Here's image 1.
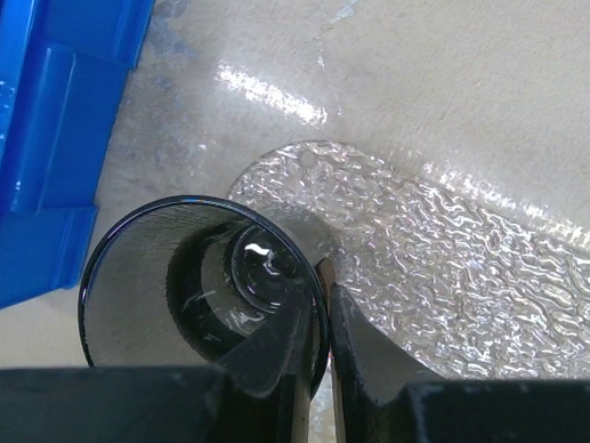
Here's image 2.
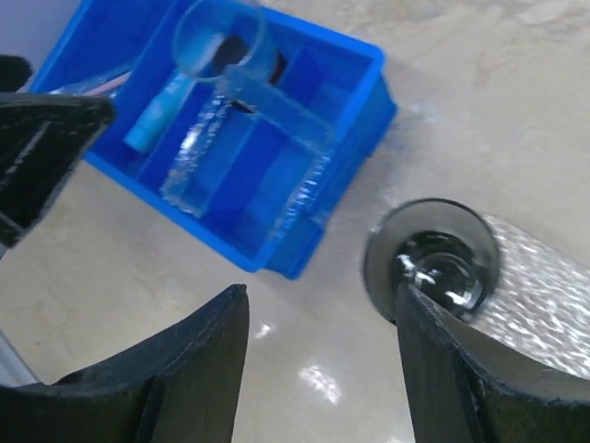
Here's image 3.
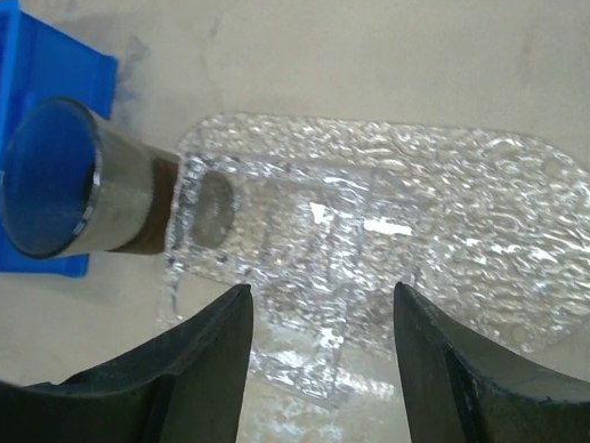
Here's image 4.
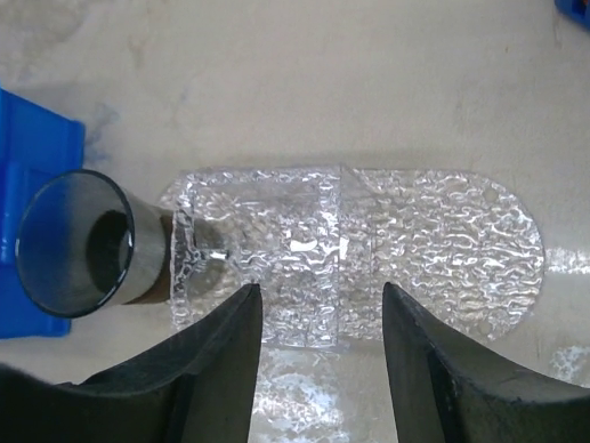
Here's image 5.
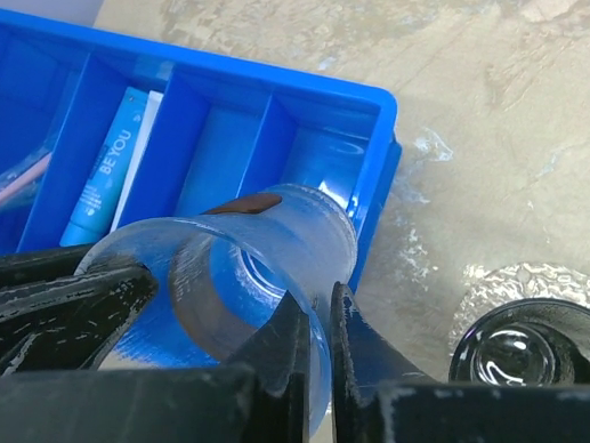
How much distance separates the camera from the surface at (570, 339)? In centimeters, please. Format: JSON {"result_cm": 22.0}
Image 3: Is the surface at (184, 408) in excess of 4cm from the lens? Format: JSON {"result": true}
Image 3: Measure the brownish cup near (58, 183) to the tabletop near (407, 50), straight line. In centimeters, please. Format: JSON {"result_cm": 21.9}
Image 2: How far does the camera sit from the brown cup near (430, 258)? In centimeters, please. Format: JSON {"result_cm": 32.0}
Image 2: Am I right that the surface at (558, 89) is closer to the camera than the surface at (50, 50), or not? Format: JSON {"result": true}
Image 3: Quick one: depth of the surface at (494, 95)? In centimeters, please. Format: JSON {"result_cm": 23.5}
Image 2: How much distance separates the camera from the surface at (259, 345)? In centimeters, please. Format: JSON {"result_cm": 41.2}
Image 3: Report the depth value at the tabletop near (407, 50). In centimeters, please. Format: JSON {"result_cm": 26.3}
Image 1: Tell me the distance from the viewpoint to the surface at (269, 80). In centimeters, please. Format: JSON {"result_cm": 24.2}
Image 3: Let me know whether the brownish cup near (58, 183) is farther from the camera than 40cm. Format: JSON {"result": false}
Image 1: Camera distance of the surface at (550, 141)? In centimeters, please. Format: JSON {"result_cm": 21.4}
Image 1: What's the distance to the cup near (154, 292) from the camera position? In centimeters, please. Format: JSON {"result_cm": 17.7}
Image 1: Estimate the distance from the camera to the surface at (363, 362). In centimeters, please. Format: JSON {"result_cm": 7.9}
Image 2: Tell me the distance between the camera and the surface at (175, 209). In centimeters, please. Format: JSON {"result_cm": 37.8}
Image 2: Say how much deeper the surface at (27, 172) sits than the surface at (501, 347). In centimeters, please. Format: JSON {"result_cm": 12.7}
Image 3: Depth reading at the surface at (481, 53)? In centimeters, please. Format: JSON {"result_cm": 24.1}
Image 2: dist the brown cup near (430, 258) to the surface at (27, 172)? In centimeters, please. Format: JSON {"result_cm": 25.0}
